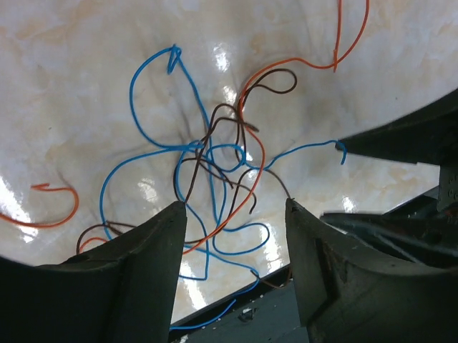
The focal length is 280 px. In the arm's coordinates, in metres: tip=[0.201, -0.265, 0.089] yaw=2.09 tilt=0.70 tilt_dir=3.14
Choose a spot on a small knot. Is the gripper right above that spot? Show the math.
Small knot: pixel (175, 53)
Going straight down, the gripper lands at: (196, 171)
Gap right in the picture: about -0.012 m
Gap up in the picture: about 0.085 m
Picture right, in the arm's axes = (cos(yaw), sin(yaw)) = (cos(2.09), sin(2.09)) = (-0.496, 0.868)
Picture up, in the arm's axes = (-sin(yaw), cos(yaw)) = (-0.868, -0.496)
Move = gap right * picture right + gap up * picture up = -0.012 * (-0.496, 0.868) + 0.085 * (-0.868, -0.496) = (-0.068, -0.053) m
Target = tip + move = (0.201, -0.265) + (-0.068, -0.053) = (0.133, -0.318) m
Length of the move = sqrt((-0.068)^2 + (-0.053)^2) = 0.086 m
Lined up (within 0.02 m)? 0.086 >= 0.02, so no
